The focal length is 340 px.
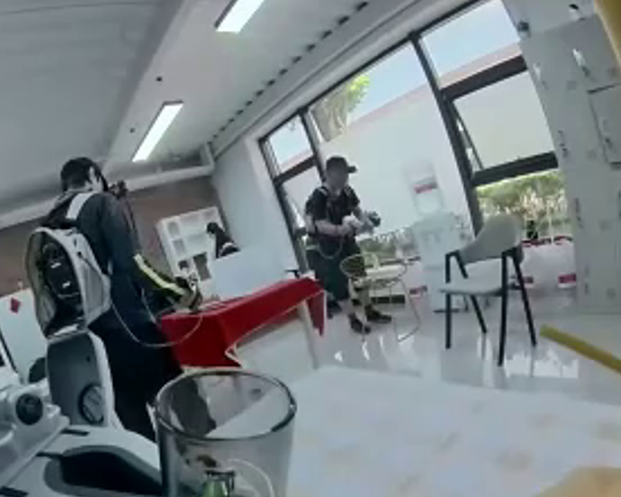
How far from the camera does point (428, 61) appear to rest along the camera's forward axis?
130.25 inches

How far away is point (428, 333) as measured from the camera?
2.733 m

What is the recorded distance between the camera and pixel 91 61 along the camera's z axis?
2.269 m

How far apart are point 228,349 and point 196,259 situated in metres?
3.487

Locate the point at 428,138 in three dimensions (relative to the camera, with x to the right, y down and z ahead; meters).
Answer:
(1.190, -1.111, 3.546)

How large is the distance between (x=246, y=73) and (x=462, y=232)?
2754mm

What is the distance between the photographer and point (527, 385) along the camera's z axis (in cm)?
164.9

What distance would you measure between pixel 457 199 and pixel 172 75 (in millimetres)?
2965

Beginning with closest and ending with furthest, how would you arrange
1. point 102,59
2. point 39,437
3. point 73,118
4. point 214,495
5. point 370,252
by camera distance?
point 214,495 → point 39,437 → point 102,59 → point 73,118 → point 370,252

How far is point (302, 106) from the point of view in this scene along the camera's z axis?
4.412 metres

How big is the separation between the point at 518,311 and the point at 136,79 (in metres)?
3.628

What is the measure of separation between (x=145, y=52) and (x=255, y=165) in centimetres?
242.1

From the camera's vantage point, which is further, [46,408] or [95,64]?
[95,64]

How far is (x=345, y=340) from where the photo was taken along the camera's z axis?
3.090 m

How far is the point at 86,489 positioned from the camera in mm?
103

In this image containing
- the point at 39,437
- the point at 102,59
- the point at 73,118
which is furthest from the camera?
the point at 73,118

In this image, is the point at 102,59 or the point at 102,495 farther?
the point at 102,59

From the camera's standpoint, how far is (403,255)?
407.2 centimetres

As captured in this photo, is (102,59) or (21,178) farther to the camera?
(21,178)

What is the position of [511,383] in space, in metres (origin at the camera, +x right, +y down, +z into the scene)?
(1.120, 0.656, 1.710)

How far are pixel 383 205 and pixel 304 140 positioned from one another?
53.59 inches

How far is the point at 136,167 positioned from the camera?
4.282 meters

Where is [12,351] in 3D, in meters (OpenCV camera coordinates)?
(-3.279, 1.012, 2.707)
